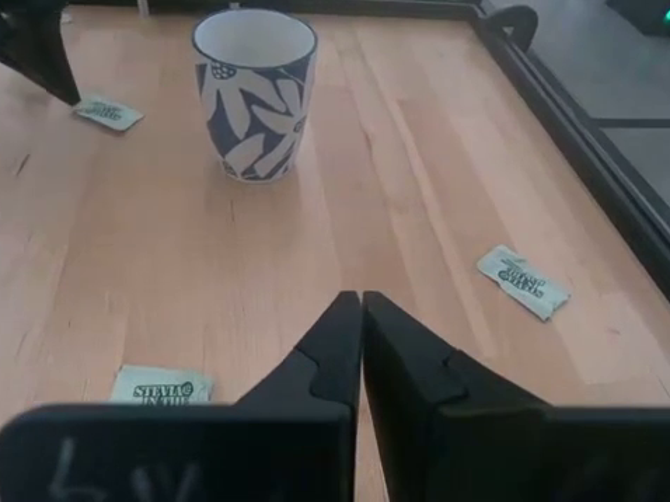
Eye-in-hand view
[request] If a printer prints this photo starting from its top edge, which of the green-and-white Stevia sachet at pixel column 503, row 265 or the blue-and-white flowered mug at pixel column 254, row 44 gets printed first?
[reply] The blue-and-white flowered mug.
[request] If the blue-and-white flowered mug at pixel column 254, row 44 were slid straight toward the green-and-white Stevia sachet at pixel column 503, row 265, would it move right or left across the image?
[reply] Right.
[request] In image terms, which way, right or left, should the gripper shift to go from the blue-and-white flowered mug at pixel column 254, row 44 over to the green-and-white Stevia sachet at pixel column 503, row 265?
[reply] Right.
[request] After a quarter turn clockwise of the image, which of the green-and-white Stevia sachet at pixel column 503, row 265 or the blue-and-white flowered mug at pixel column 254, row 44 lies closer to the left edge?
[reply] The green-and-white Stevia sachet.
